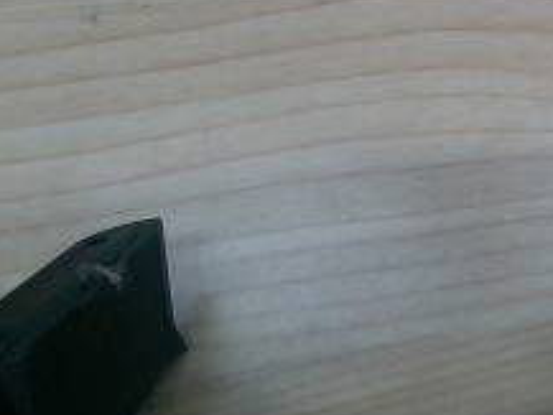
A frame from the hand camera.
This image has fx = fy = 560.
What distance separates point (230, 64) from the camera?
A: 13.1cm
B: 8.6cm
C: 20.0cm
A
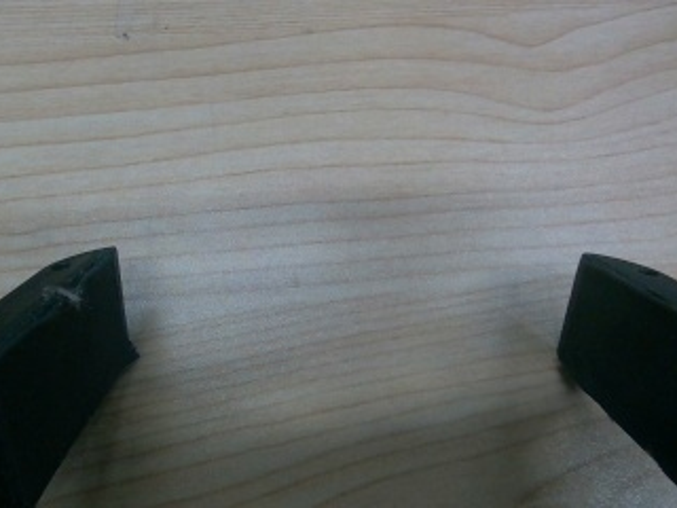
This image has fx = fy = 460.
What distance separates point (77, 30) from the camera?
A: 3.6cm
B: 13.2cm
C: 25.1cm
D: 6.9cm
B
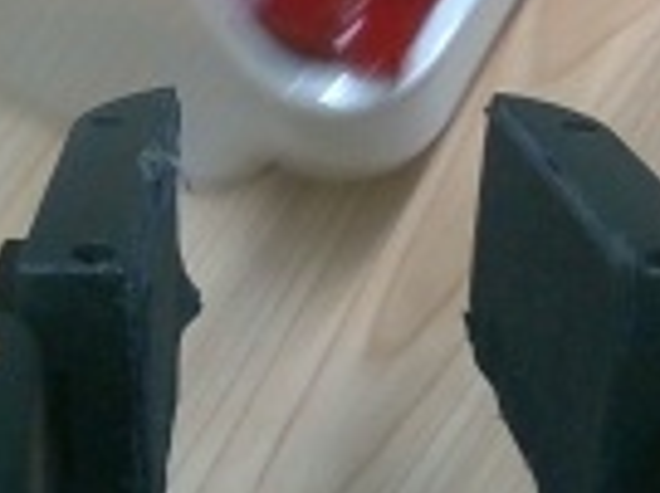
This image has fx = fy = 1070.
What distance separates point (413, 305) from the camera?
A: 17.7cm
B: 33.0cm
A
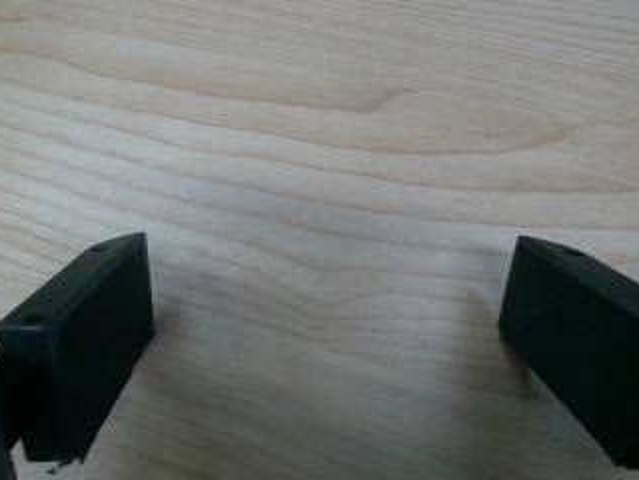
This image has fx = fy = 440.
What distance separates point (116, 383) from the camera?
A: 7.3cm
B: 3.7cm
A
